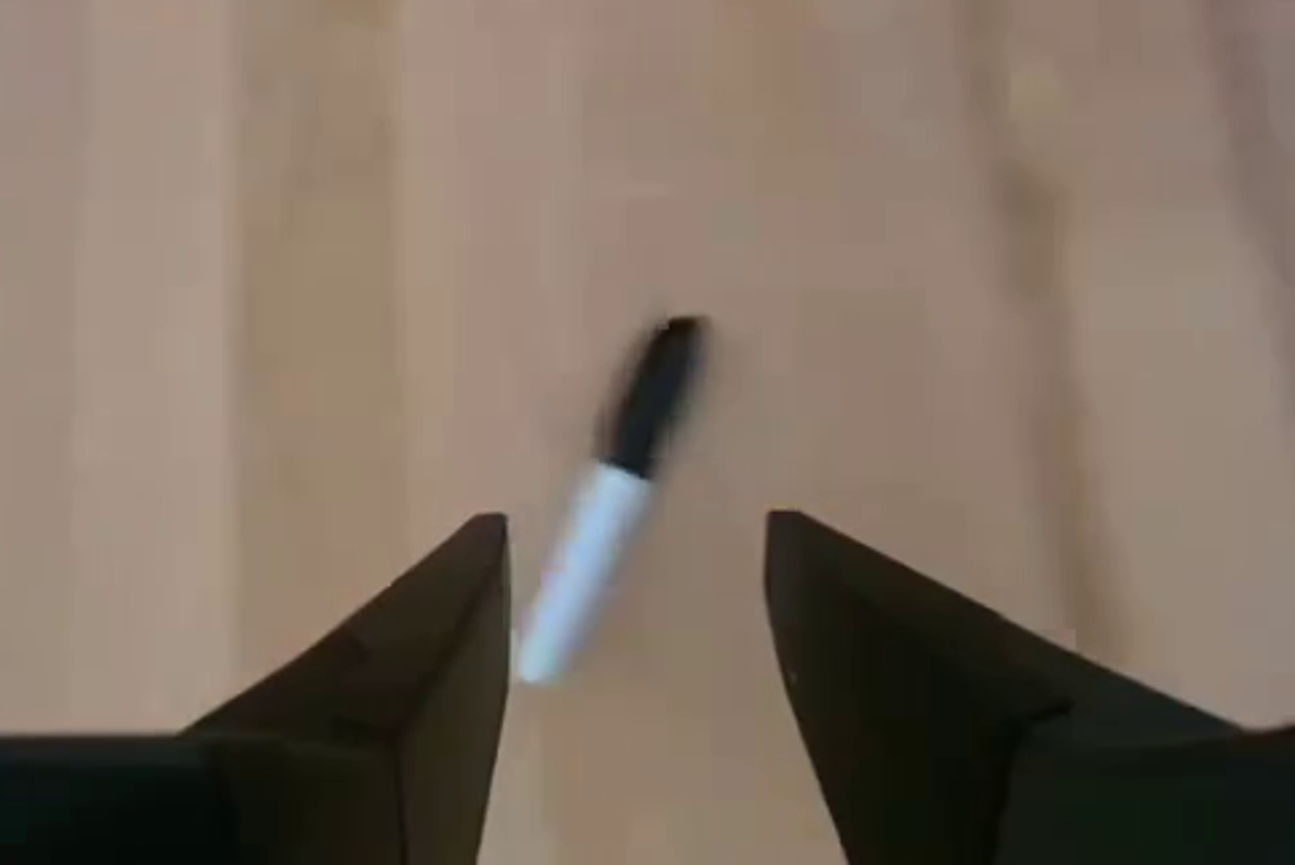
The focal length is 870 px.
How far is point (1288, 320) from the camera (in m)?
0.176
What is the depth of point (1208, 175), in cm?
18.3
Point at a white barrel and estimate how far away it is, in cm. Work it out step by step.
Pixel: (608, 507)
Opposite edges: (538, 684), (622, 473)
Apparent span = sqrt((622 - 538)^2 + (684 - 473)^2) = 227 px
True span: about 5.1 cm
Distance from the camera = focal length * true span / apparent span = 870 * 5.1 / 227 = 19.5 cm
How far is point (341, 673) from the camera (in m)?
0.066
